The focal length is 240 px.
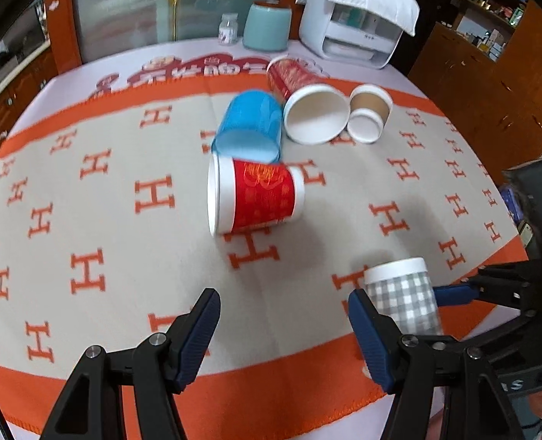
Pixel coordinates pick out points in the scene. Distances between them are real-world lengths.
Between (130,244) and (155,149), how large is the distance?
130 mm

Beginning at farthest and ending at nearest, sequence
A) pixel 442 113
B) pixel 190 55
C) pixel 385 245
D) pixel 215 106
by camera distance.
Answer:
pixel 442 113, pixel 190 55, pixel 215 106, pixel 385 245

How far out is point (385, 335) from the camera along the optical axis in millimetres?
73

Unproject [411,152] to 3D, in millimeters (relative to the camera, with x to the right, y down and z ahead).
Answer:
(243, -122, 352)

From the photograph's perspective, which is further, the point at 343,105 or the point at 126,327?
the point at 343,105

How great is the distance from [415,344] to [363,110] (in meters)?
0.32

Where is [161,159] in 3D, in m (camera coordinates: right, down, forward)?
(-0.134, -0.075, 0.261)

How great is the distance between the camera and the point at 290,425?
0.470ft

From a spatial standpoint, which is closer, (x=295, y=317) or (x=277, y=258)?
(x=295, y=317)

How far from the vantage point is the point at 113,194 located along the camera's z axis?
228 millimetres

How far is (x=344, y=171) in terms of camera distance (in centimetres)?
29.4

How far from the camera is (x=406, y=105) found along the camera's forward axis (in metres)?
0.46

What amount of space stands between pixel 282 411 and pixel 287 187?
19.1 centimetres

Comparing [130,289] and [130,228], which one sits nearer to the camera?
[130,289]

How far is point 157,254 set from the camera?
0.669 ft

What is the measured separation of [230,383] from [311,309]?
0.10m

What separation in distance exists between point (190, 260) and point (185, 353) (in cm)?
14.4

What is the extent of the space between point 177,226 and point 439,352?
0.745 feet

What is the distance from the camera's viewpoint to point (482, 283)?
0.12 meters

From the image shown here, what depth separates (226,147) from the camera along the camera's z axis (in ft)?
0.77

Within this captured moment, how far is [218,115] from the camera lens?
315mm

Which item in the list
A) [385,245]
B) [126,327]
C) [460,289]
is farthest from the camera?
[385,245]

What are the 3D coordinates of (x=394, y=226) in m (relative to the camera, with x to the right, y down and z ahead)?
(0.151, 0.006, 0.263)
